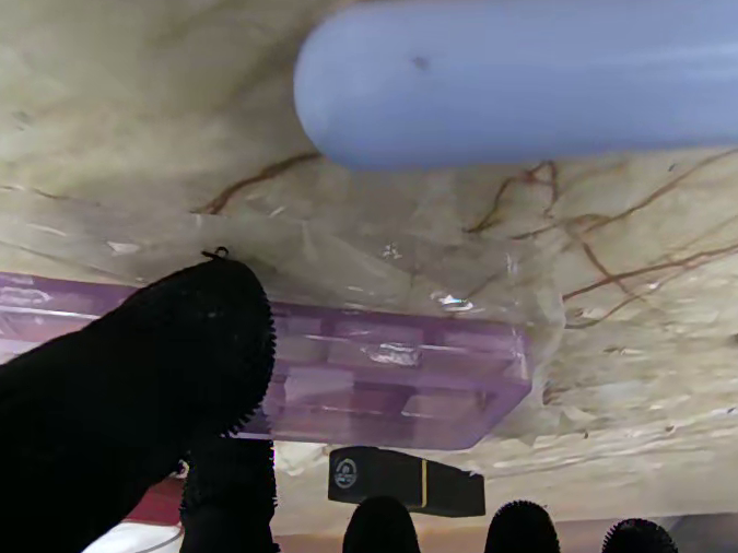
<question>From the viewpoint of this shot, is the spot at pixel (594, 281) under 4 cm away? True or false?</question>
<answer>false</answer>
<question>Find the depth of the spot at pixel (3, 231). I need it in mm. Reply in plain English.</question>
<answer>The spot at pixel (3, 231) lies at roughly 94 mm from the camera.</answer>
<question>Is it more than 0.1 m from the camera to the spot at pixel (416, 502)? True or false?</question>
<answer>true</answer>
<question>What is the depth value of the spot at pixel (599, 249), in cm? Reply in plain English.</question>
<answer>The spot at pixel (599, 249) is at a depth of 9.3 cm.</answer>
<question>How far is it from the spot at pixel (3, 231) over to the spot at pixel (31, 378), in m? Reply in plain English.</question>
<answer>As the crow flies, the spot at pixel (3, 231) to the spot at pixel (31, 378) is 0.041 m.</answer>
